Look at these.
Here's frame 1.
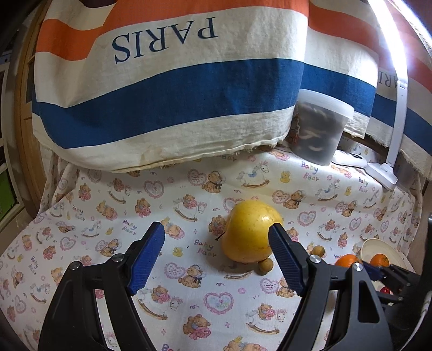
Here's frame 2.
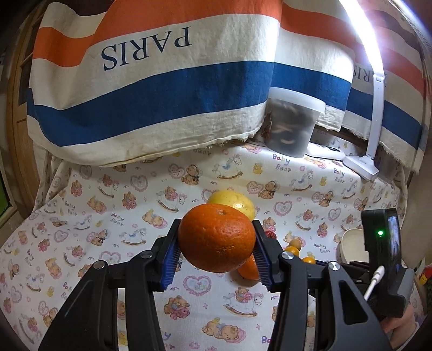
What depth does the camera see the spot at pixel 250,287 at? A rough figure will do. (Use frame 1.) 7in
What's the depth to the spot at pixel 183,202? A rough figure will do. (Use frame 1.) 10in
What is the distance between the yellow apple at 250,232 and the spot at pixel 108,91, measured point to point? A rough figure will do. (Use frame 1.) 9in
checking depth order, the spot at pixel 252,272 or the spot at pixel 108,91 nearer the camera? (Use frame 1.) the spot at pixel 108,91
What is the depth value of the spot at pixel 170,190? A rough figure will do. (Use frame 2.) 11in
